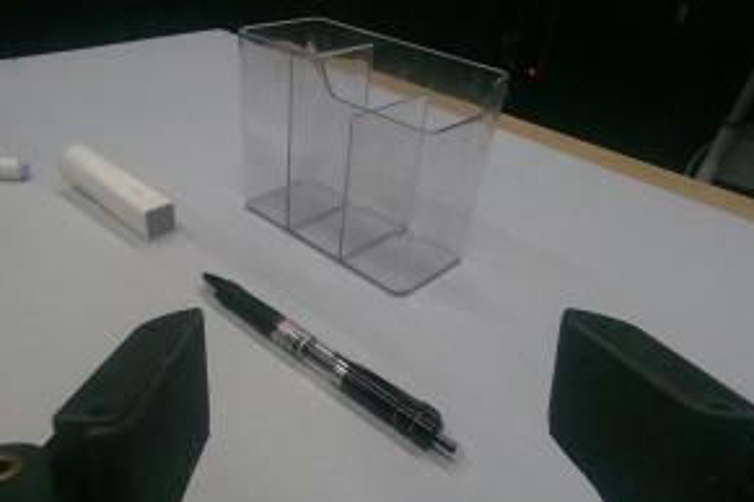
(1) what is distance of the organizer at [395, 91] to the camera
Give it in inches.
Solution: 12 in
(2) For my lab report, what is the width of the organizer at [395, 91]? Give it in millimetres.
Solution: 130 mm
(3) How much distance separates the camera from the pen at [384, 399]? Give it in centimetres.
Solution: 22 cm
